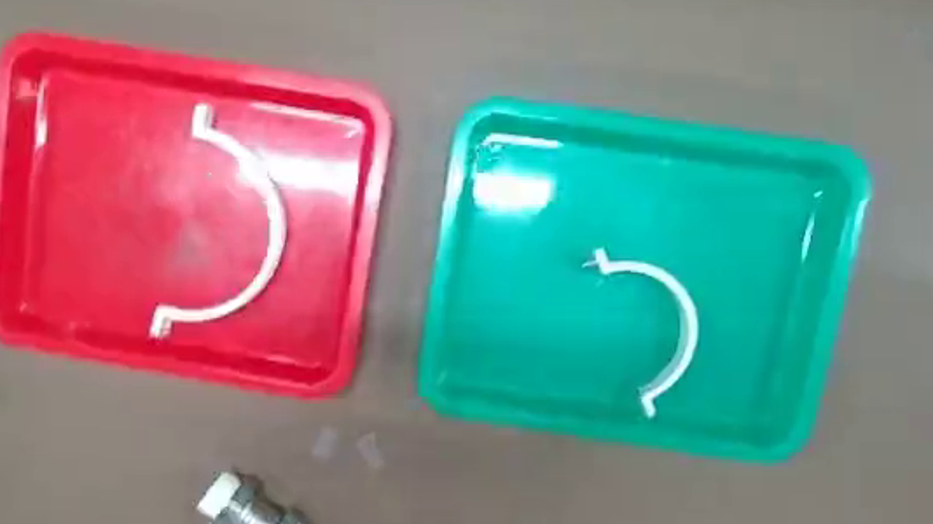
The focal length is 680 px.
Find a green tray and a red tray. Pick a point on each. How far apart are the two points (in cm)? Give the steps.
Green tray: pixel (540, 341), depth ≈ 58.6 cm
Red tray: pixel (128, 208), depth ≈ 58.8 cm
Difference across the image ≈ 37.7 cm
Depth difference = 58.8 - 58.6 = 0.2 cm
Total distance = sqrt(difference across the image^2 + depth difference^2) = sqrt(37.7^2 + 0.2^2) = 37.7 cm
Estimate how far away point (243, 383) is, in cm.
58.1
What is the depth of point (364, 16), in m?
0.553
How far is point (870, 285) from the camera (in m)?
0.563
